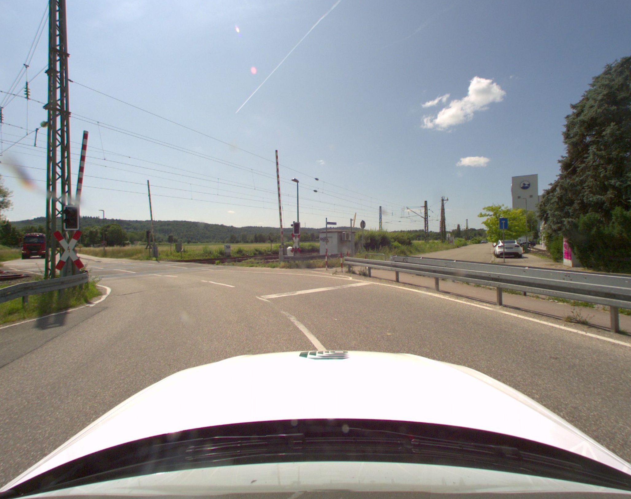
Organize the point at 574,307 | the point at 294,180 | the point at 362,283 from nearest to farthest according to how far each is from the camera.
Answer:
1. the point at 574,307
2. the point at 362,283
3. the point at 294,180

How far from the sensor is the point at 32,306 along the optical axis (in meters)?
7.17

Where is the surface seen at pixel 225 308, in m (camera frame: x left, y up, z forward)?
(2.09, -1.34, 6.95)

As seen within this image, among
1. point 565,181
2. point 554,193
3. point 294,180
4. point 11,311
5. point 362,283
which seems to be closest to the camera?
point 11,311

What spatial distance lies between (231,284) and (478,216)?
1452 inches

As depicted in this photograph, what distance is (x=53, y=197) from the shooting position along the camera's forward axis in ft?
34.9

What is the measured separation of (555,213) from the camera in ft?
43.6

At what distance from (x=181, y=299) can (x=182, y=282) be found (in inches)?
165

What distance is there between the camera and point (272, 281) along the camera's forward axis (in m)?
11.7

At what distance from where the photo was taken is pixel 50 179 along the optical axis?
10565 mm

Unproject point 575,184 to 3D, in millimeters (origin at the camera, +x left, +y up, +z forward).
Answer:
(-12181, 2995, 13675)

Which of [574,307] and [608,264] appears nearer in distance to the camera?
[574,307]

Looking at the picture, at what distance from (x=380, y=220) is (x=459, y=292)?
70.1m

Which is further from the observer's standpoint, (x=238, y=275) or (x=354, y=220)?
(x=354, y=220)

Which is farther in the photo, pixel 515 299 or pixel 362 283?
pixel 362 283

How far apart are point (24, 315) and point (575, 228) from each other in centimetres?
1883

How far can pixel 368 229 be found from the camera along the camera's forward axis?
26.1 meters

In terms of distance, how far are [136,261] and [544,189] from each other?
31658 mm

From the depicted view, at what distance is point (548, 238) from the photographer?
856 inches

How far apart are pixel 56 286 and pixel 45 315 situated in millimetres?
1638

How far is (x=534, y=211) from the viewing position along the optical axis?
1564 centimetres

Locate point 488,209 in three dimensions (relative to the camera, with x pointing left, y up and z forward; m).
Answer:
(-21.97, 5.09, 37.33)

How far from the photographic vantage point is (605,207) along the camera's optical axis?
1248 centimetres
